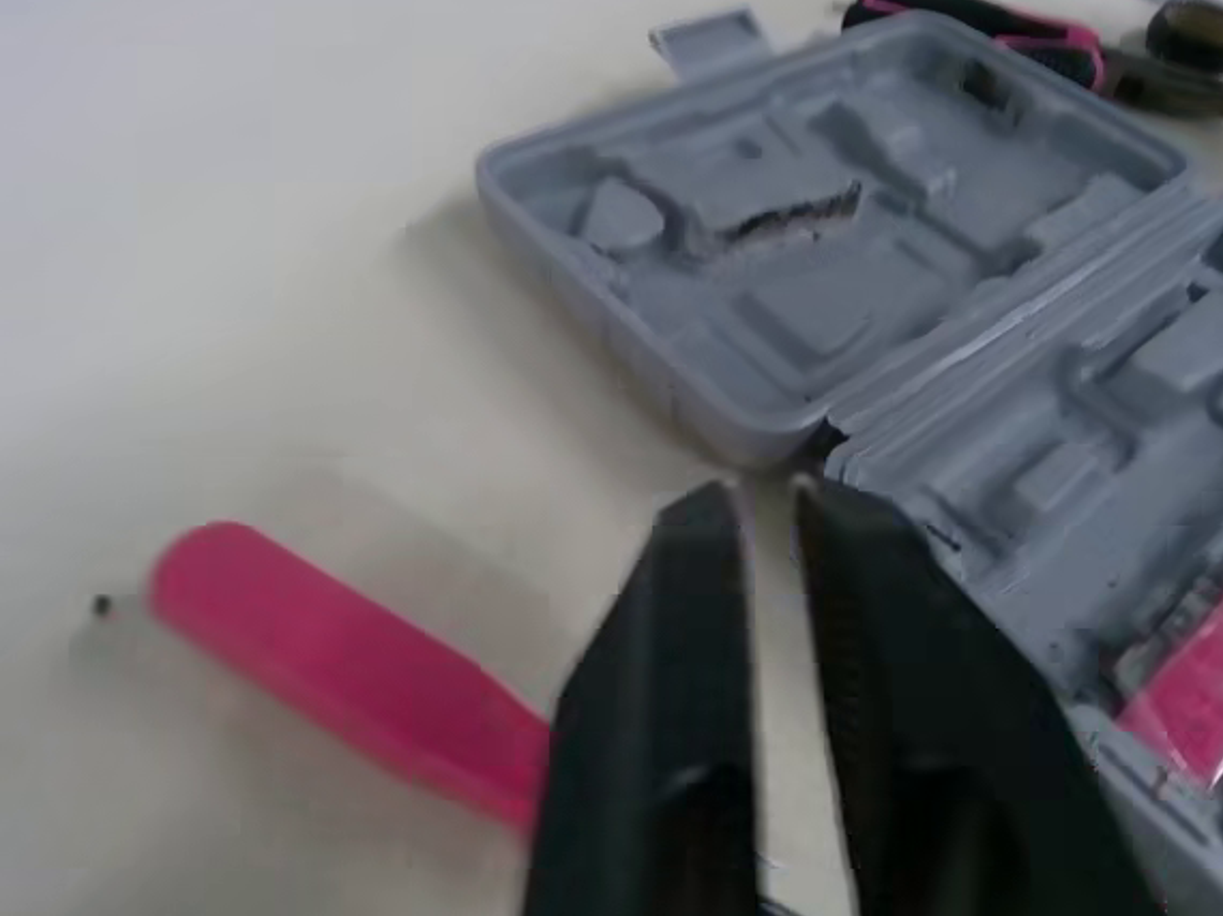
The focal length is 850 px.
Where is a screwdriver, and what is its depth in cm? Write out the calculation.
Pixel: (322, 657)
Edge pixels: (326, 725), (395, 614)
Size in pixels = √((395 - 326)² + (725 - 614)²) = 131 px
Actual size ≈ 1.9 cm
Depth = focal length × actual size / size in pixels = 850 × 1.9 / 131 = 12.3 cm
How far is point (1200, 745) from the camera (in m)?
0.14
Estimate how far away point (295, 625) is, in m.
0.14
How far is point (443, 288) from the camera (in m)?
0.21
